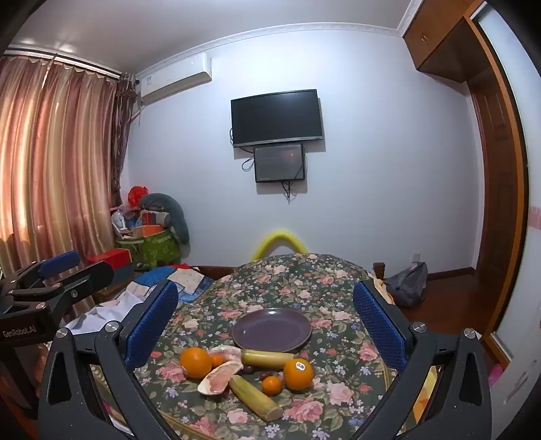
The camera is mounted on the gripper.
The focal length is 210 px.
1. Give me the range from the camera to the empty purple plate at 271,330. (Unit: feet)
Roughly 1.6 feet
2. Is the grey bag at 407,283 or pixel 234,311 the nearer one?
Pixel 234,311
3. depth from camera for pixel 204,182
(Unit: feet)
Roughly 6.0 feet
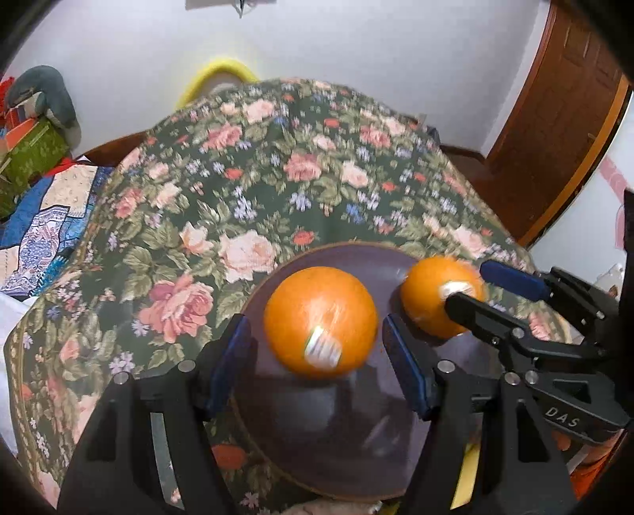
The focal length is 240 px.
4. Give me the range from the camera to pixel 370,285. (Unit: feet)
Roughly 0.6 feet
5. Is pixel 417,390 or pixel 392,326 the nearer one?
Pixel 417,390
6. depth from camera for the orange at 320,322
(Unit: feet)
Roughly 0.4 feet
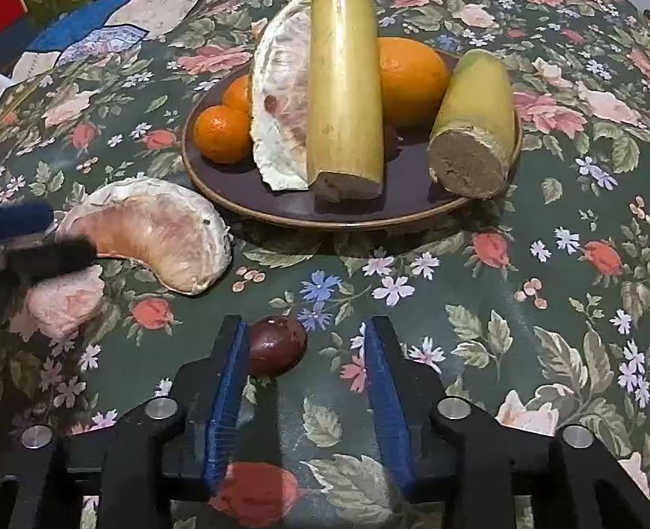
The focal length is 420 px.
7. Give me the range from the camera to the small dark red fruit at 275,345. (Unit: feet)
Roughly 0.5 feet
8. Is pixel 357,28 or pixel 288,497 the nearer one?
Pixel 288,497
9. depth from camera for the loose pomelo wedge at 159,233
(Unit: feet)
Roughly 0.6 feet
